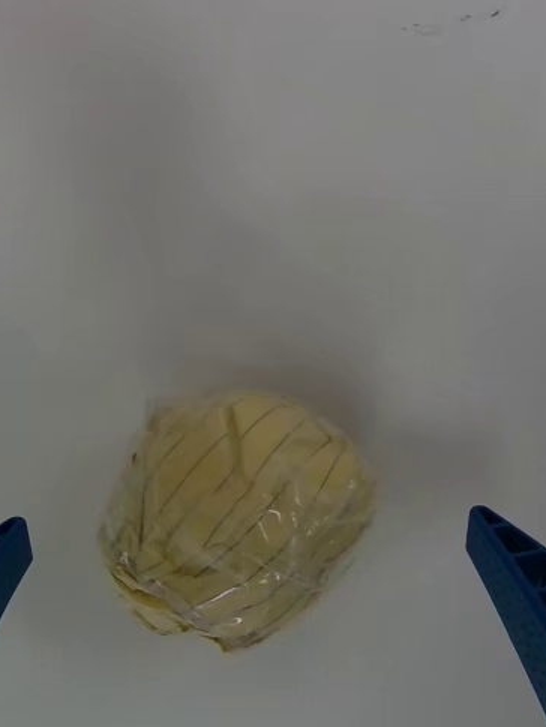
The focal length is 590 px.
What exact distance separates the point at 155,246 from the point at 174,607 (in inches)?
4.14

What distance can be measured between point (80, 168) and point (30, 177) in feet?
0.053

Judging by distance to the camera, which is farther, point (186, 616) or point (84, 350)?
point (84, 350)

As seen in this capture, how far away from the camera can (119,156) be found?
179 millimetres

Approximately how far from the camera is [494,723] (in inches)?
7.44

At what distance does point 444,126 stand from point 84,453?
0.149 metres

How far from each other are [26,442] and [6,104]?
107 millimetres

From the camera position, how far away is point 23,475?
0.189 m

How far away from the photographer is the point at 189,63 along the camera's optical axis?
6.93 inches

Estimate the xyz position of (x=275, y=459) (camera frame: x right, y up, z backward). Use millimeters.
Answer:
(0, -22, -134)

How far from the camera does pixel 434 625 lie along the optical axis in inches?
7.37

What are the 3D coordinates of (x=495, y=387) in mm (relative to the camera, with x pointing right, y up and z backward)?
(67, -7, -180)

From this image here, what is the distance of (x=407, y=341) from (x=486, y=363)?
2.5 centimetres

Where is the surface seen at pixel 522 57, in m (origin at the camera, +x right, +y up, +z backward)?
(0.073, 0.089, -0.173)

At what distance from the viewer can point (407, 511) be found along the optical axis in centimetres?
18.5

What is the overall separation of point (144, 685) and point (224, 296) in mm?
131

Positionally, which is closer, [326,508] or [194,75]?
[326,508]

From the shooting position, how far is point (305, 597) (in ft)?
0.433

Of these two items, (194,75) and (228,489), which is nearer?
(228,489)

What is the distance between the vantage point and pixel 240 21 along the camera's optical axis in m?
0.175

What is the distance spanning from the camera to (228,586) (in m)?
0.127
